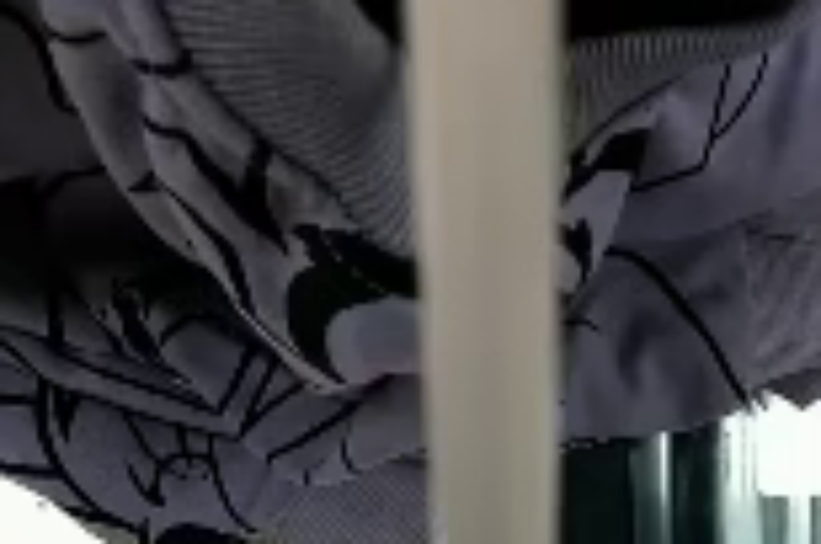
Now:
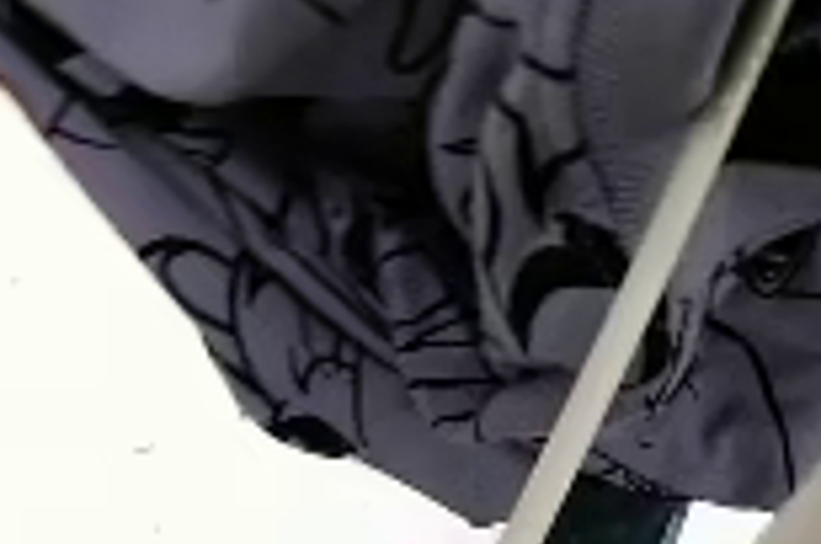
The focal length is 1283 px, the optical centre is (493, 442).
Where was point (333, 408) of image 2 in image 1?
[198, 507]
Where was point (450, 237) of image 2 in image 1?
[217, 291]
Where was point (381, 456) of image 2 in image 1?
[281, 531]
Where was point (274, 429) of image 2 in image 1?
out of view
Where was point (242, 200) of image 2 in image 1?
[14, 331]
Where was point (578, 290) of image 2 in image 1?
[358, 307]
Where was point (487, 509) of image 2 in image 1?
[418, 538]
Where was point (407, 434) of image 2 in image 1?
[291, 500]
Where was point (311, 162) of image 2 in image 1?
[61, 266]
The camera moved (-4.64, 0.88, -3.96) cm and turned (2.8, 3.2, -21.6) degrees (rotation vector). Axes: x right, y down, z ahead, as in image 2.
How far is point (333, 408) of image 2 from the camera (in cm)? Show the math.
Same point in image 1: (198, 507)
Lens distortion: small
With the camera's turn undone = (198, 507) rotated by (-2.8, -3.2, 21.6) degrees = (108, 441)
Shift in x = 108 - 333 = -225 px
Pixels from centre = 108 - 493 = -385 px
Depth = (focal length * move right - pixels from centre * move ahead) / shift = (1283 * (-4.64) - (-385) * (-3.96)) / (-225) = (-5953.12 - 1524.6) / (-225) = -7477.72 / (-225) = 33.2 cm
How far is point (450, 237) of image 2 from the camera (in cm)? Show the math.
Same point in image 1: (217, 291)
Lens distortion: small
With the camera's turn undone = (217, 291) rotated by (-2.8, -3.2, 21.6) degrees = (209, 247)
Shift in x = 209 - 450 = -241 px
Pixels from centre = 209 - 493 = -284 px
Depth = (focal length * move right - pixels from centre * move ahead) / shift = (1283 * (-4.64) - (-284) * (-3.96)) / (-241) = (-5953.12 - 1124.64) / (-241) = -7077.76 / (-241) = 29.4 cm
